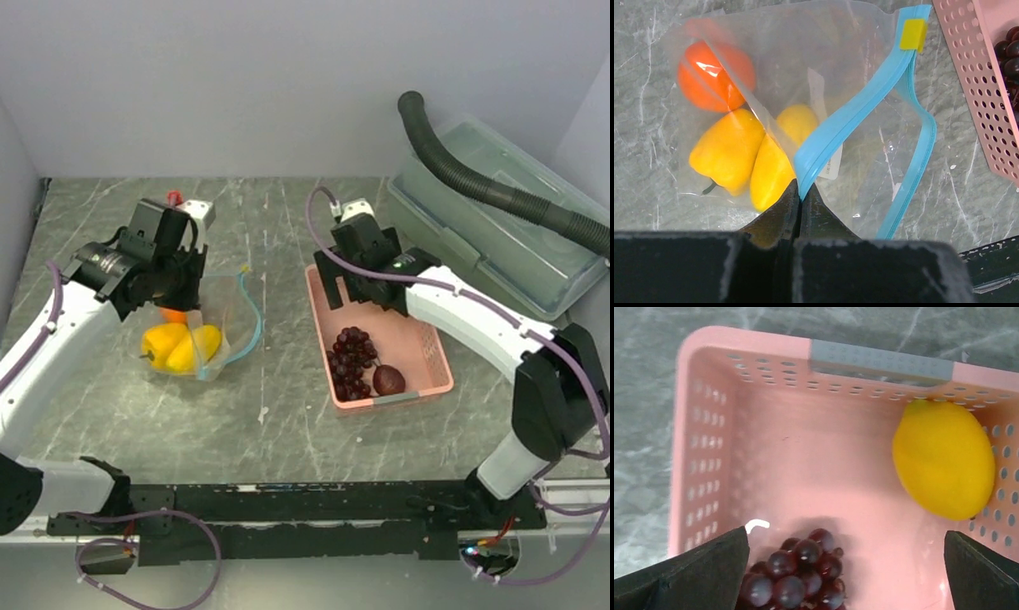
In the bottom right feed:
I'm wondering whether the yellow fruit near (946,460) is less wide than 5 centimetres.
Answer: No.
